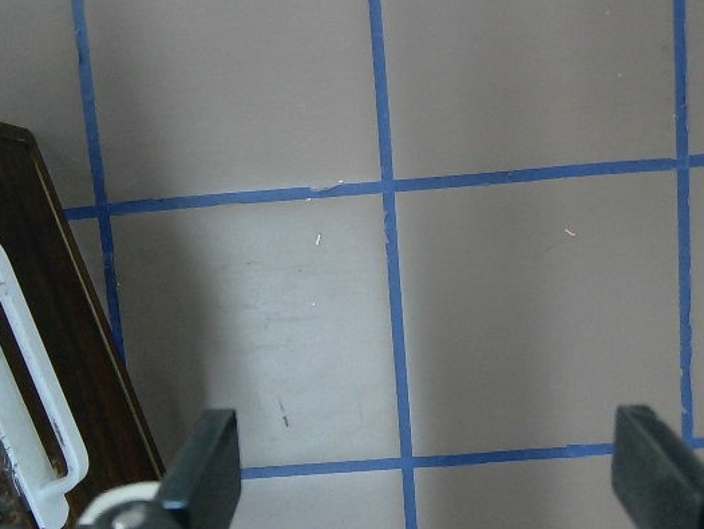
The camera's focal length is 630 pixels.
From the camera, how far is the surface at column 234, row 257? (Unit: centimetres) The camera is 52.3 cm from the surface at column 234, row 257.
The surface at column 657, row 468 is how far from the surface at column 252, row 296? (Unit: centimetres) Straight line: 43.2 cm.
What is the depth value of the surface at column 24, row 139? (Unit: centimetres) 50.7 cm or so.
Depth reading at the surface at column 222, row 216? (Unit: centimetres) I'd estimate 52.0 cm.
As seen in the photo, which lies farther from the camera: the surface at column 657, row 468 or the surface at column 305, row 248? I think the surface at column 305, row 248.
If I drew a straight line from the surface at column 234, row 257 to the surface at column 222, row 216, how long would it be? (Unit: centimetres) Approximately 3.5 cm.
